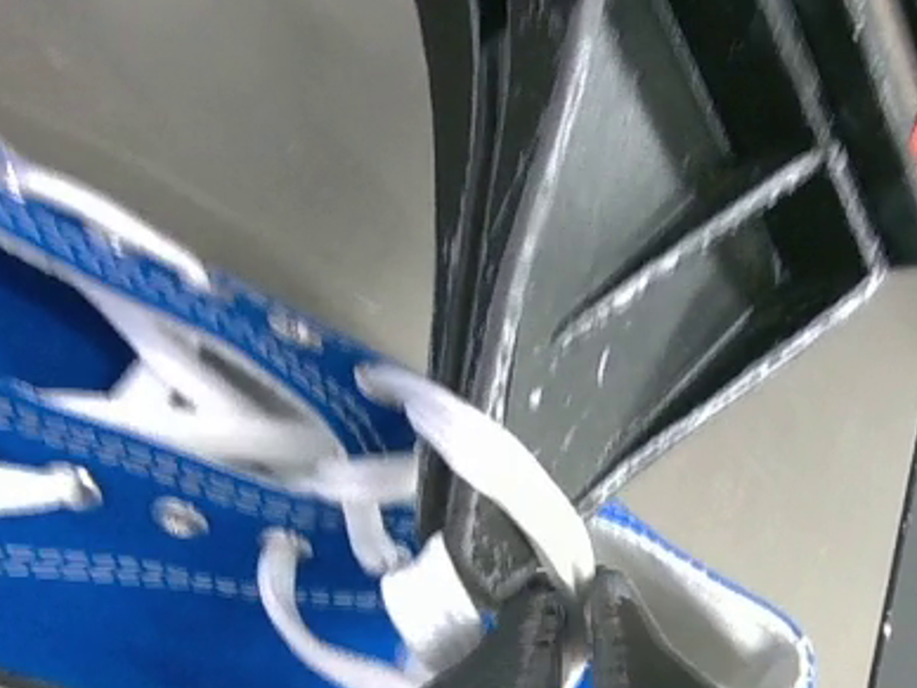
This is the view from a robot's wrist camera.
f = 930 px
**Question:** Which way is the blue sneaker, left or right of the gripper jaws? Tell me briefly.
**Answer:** My answer: left.

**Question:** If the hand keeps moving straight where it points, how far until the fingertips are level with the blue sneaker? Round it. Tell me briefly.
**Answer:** Still 0.01 metres.

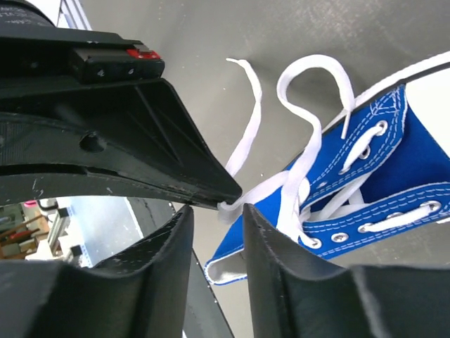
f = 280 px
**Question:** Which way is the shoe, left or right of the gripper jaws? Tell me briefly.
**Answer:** My answer: right.

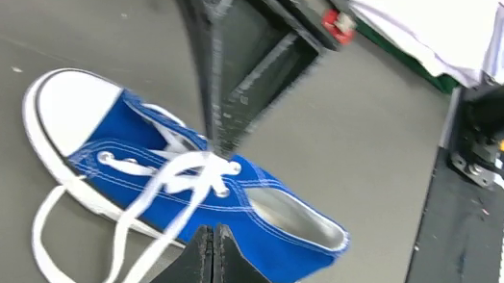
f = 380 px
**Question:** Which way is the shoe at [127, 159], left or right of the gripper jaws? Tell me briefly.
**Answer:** My answer: left.

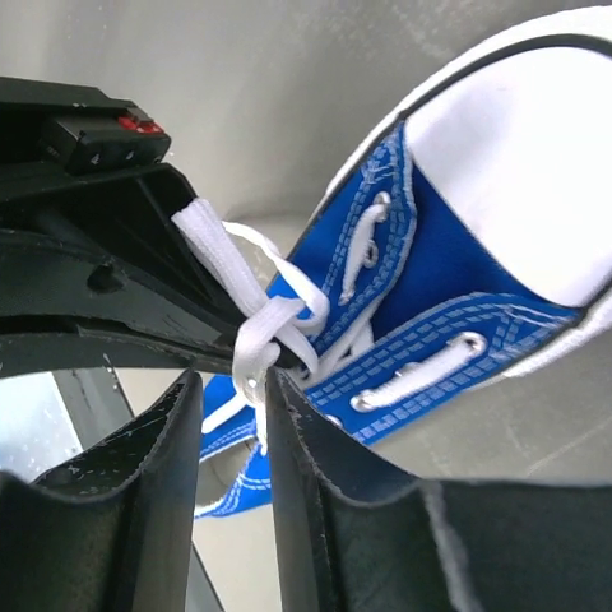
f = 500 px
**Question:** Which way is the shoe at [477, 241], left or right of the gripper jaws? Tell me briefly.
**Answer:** My answer: right.

